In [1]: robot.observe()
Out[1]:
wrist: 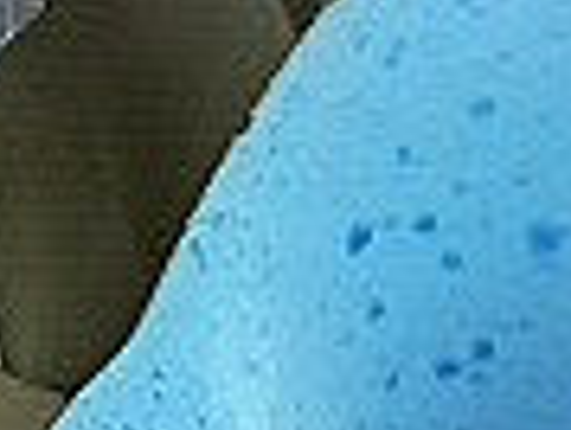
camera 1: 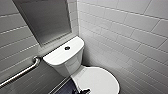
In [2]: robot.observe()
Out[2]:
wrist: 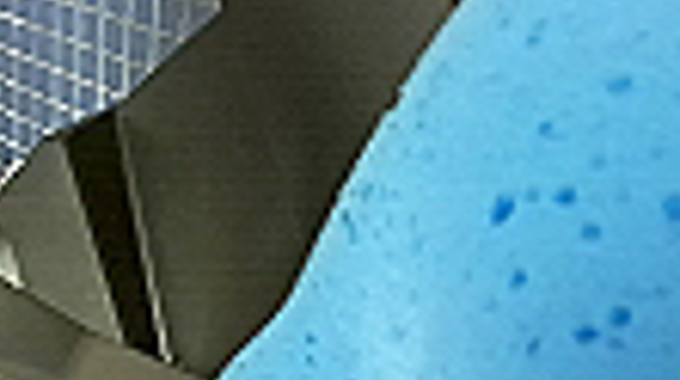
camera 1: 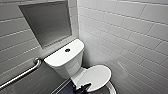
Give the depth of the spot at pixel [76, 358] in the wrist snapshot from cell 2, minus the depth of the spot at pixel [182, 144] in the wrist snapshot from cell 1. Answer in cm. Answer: -5.3
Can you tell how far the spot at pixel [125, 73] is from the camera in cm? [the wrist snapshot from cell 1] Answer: 27.7
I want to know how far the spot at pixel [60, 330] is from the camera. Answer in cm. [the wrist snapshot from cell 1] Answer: 35.4
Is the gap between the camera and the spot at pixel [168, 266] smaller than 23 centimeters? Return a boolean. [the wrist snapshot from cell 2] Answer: False
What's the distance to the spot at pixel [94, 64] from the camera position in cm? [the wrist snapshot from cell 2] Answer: 78.0
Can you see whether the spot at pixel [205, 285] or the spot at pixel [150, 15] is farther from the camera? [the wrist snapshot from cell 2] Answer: spot at pixel [150, 15]
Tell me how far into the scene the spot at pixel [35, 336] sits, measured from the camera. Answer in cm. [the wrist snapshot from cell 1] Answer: 36.5
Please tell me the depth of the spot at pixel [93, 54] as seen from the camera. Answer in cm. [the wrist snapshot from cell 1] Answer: 28.6
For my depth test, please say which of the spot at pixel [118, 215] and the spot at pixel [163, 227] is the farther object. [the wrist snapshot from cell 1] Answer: spot at pixel [118, 215]
